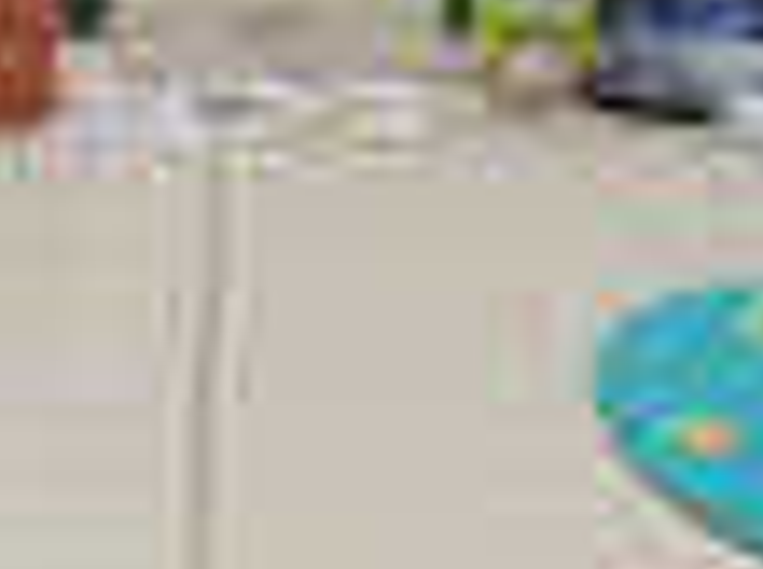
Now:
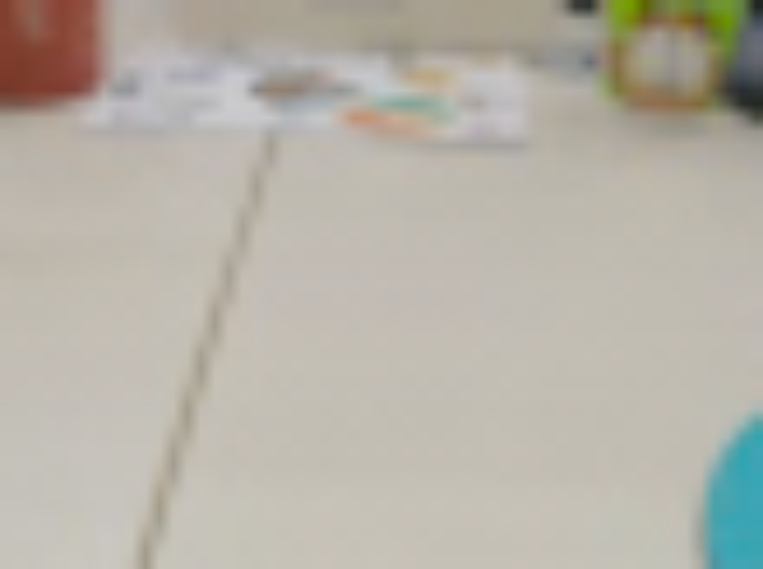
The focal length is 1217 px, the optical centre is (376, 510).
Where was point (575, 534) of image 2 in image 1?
[504, 399]
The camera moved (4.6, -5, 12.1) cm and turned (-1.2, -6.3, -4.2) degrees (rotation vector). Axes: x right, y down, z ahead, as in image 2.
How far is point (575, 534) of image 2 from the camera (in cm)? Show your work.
Match in image 1: (504, 399)
Lens distortion: small
With the camera's turn undone = (504, 399) rotated by (1.2, 6.3, 4.2) degrees = (651, 386)
Shift in y = 386 - 534 = -148 px
Pixels from centre = 386 - 510 = -124 px
Depth = (focal length · move down - pixels from centre · move ahead) / shift = (1217 · (-5) - (-124) · 12.1) / (-148) = (-6085 - (-1500.4)) / (-148) = -4584.6 / (-148) = 31.0 cm
